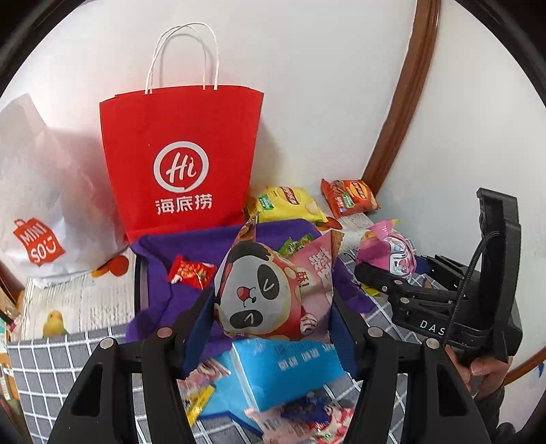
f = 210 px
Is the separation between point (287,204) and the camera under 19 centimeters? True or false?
False

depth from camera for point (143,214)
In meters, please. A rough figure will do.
That's 0.30 meters.

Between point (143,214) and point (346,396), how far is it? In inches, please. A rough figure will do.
It's about 16 inches.

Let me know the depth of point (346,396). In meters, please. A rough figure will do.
The camera is 0.22 meters from point (346,396).

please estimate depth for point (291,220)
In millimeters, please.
428 millimeters or so.

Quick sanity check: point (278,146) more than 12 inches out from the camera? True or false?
True

